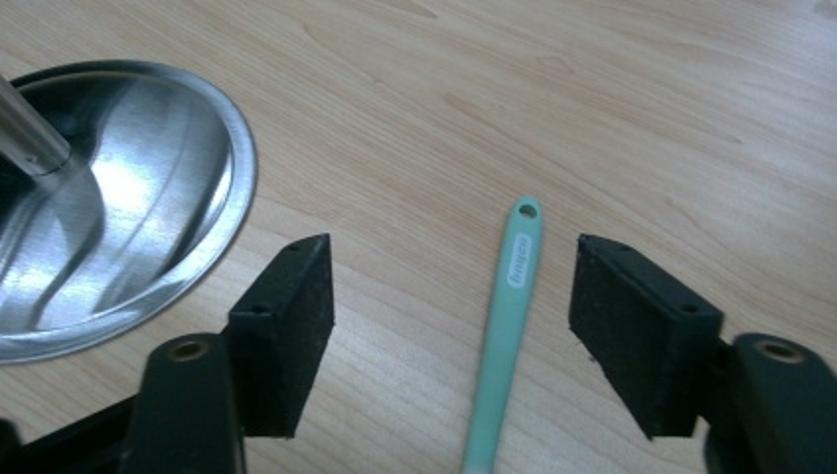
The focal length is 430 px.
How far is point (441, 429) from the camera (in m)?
0.146
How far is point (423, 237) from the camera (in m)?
0.180
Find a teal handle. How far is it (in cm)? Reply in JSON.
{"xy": [524, 226], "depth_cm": 17.9}
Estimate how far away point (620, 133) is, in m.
0.215
